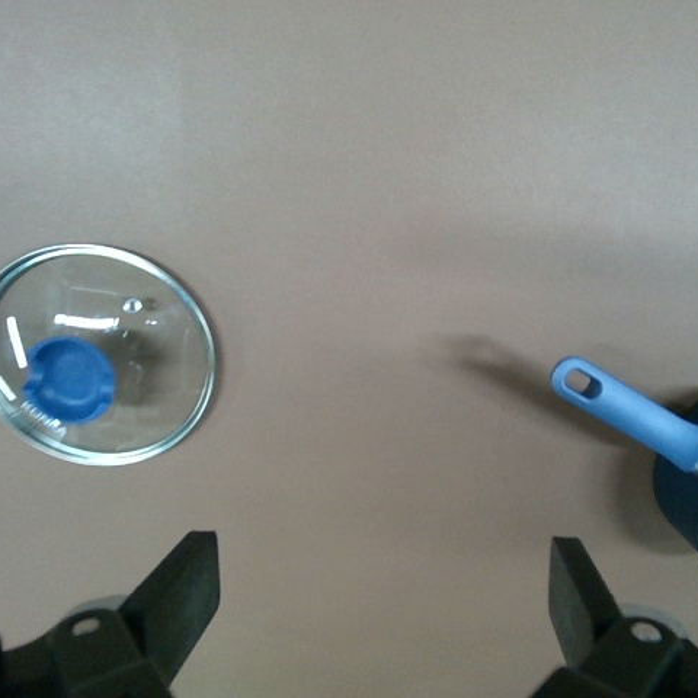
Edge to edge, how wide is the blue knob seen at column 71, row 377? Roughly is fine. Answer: approximately 5 cm
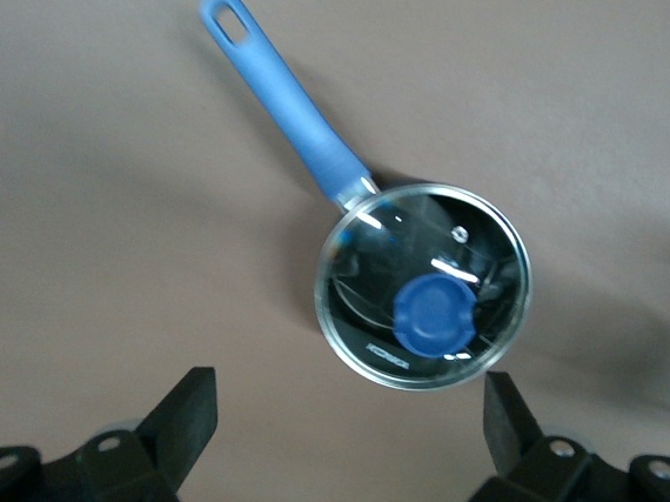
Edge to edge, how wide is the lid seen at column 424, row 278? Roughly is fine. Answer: approximately 17 cm
